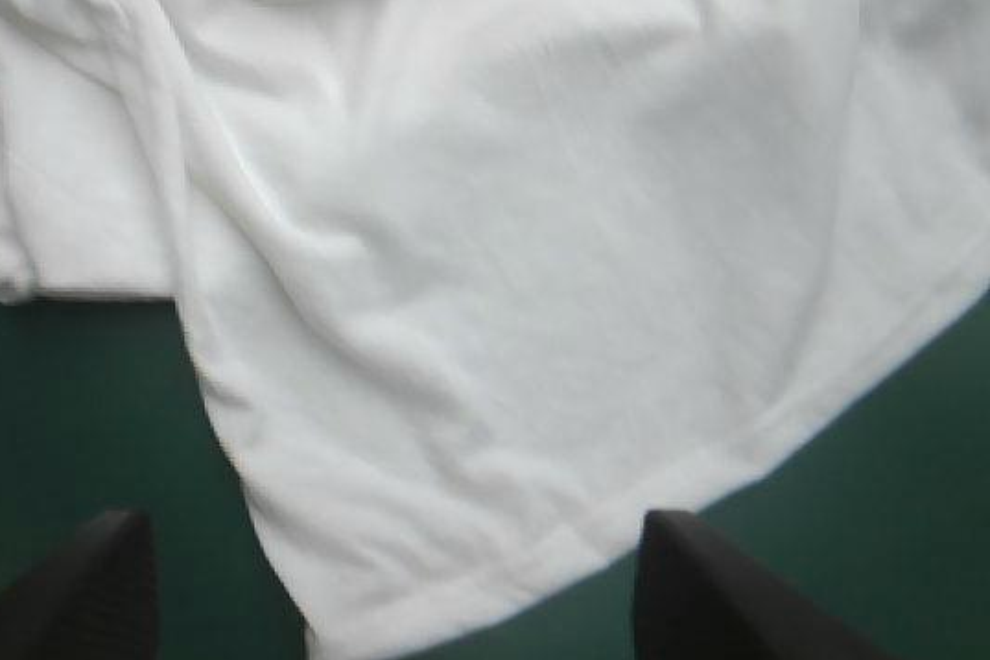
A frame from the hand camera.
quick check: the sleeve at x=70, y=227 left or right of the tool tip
Left, as far as I can tell.
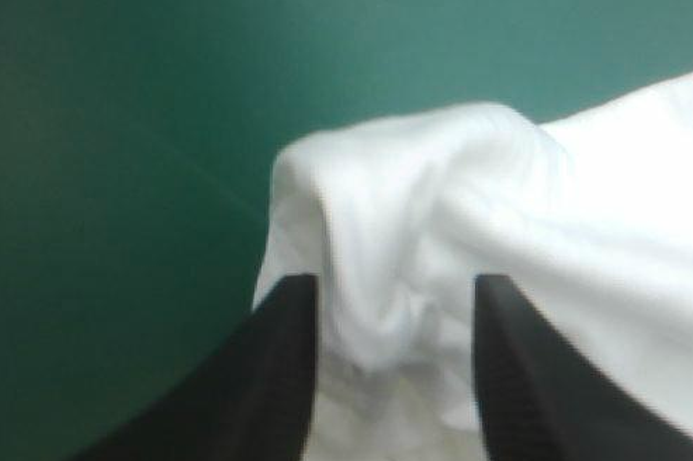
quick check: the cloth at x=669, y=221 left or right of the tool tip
Right, as far as I can tell.
